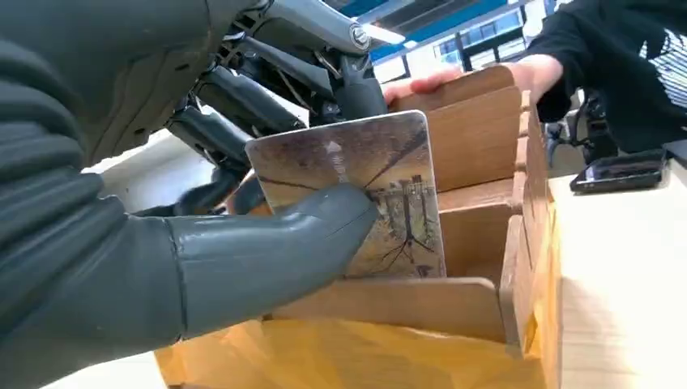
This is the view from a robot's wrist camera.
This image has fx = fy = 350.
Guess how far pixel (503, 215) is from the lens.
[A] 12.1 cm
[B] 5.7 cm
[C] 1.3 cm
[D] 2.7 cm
[A] 12.1 cm
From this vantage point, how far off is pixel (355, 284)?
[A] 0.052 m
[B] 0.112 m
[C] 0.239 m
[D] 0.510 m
[B] 0.112 m
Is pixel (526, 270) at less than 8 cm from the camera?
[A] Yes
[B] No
[B] No
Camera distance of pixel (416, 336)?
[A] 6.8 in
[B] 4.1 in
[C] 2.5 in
[B] 4.1 in
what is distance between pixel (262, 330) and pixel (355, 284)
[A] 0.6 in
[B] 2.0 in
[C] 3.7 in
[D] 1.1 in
[B] 2.0 in
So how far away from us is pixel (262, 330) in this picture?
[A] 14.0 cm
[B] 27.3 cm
[A] 14.0 cm
